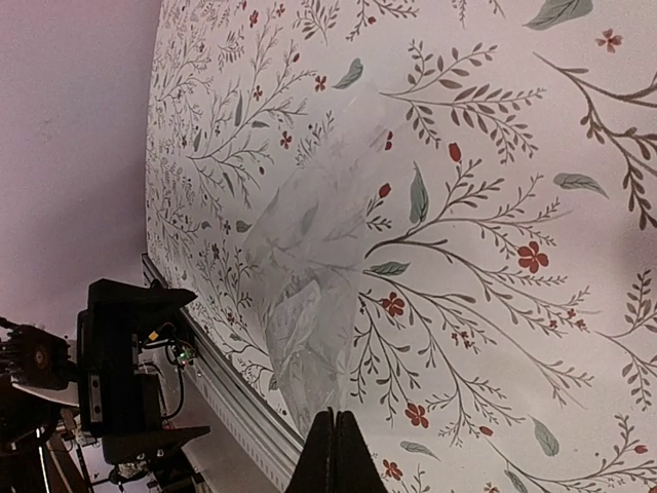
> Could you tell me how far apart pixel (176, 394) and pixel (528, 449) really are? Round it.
Close to 73 cm.
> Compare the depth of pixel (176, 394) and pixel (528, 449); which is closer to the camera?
Pixel (528, 449).
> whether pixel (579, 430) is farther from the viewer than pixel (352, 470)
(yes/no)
Yes
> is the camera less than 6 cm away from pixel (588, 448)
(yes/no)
No
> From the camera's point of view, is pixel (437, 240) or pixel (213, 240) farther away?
Pixel (213, 240) is the farther one.
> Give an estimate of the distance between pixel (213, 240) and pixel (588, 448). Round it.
Straight line: 39 cm.
